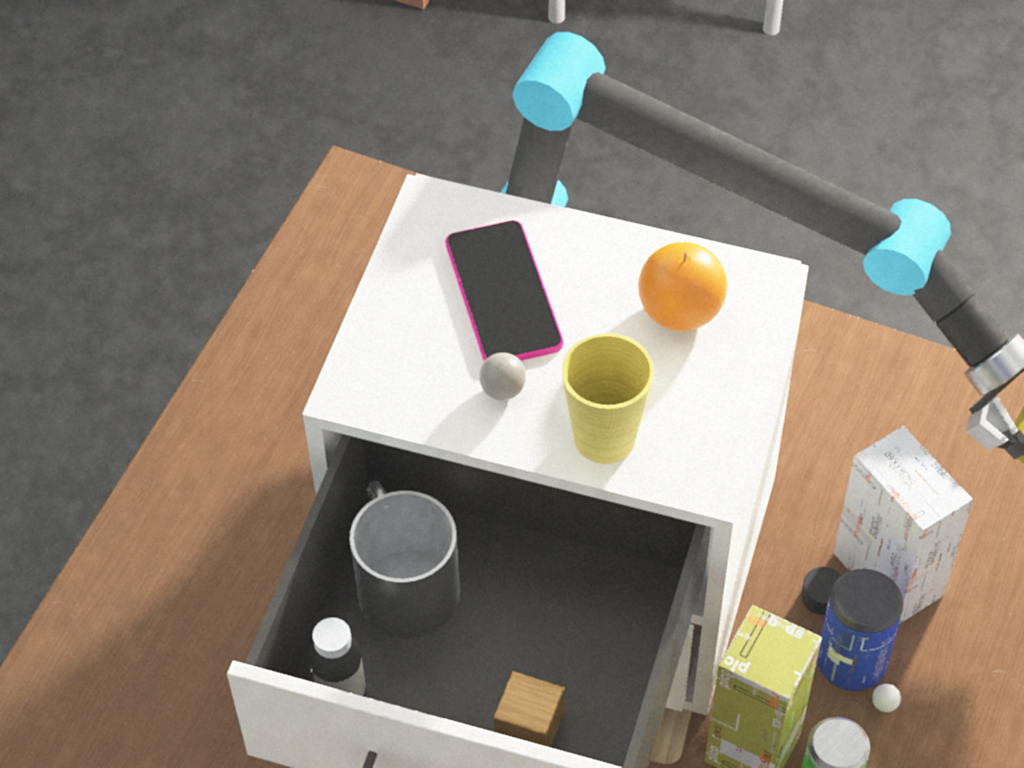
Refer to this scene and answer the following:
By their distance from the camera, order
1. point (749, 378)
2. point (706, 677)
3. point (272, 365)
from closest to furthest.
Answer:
point (749, 378) < point (706, 677) < point (272, 365)

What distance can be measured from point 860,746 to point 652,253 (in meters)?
0.459

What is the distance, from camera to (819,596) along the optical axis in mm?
2069

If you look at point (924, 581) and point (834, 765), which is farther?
point (924, 581)

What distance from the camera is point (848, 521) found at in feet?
6.760

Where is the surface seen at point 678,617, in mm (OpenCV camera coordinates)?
(134, 188, 1745)

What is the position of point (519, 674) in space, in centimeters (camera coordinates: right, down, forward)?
(0.6, 24.1, 179.7)

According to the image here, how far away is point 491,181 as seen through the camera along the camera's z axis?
3.628m

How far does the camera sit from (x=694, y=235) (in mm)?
3556

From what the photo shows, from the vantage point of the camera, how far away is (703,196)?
3604 millimetres

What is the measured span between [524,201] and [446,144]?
69.21 inches

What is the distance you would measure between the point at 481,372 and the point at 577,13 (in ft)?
7.087

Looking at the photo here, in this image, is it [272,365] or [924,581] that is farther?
[272,365]

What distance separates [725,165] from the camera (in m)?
1.957

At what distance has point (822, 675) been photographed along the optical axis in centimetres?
204.8

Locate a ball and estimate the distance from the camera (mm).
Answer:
(502, 376), 1785 mm

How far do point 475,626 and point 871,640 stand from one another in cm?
36.5

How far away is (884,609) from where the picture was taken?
1949 mm

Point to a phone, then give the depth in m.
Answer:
(504, 291), 1.872 m
